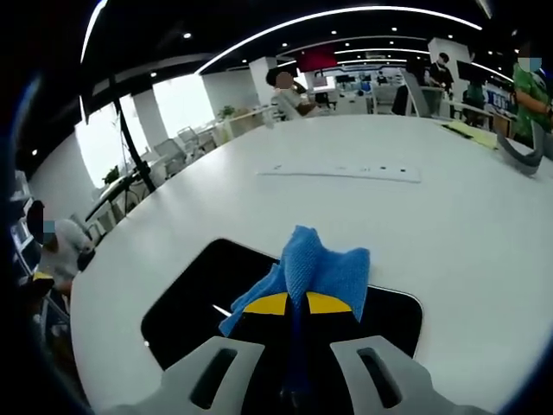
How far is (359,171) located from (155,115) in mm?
4917

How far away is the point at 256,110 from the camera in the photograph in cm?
349.7

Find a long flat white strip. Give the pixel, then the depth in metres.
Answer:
[341, 173], 0.280 metres

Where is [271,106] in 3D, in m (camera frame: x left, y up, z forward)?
(0.320, 2.235, 3.402)

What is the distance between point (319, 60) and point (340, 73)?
435.6 centimetres

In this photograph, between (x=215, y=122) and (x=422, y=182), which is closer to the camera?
(x=422, y=182)

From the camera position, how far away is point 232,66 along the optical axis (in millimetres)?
4205

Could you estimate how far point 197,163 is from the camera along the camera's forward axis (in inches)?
24.83

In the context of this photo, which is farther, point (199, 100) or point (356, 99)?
point (199, 100)

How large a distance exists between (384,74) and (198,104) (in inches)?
232.35

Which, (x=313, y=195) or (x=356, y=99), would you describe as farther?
(x=356, y=99)

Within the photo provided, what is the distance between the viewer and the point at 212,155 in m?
0.666

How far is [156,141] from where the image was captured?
10.855 feet

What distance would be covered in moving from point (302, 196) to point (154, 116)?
4873 millimetres

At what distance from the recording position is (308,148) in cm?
42.3

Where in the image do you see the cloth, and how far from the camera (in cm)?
(316, 270), 12.1 cm

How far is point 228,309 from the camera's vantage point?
5.25 inches

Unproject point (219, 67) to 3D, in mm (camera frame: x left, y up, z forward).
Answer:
(2057, 4373, 3948)

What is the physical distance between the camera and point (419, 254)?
0.131m

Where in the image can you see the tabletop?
(467, 225)

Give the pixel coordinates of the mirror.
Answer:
(199, 298)
